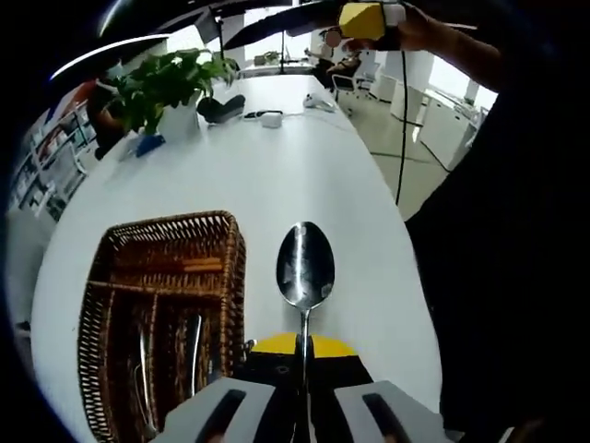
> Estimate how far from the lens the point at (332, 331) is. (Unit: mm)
189
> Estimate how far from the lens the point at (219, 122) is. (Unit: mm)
478
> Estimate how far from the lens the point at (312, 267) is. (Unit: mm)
124
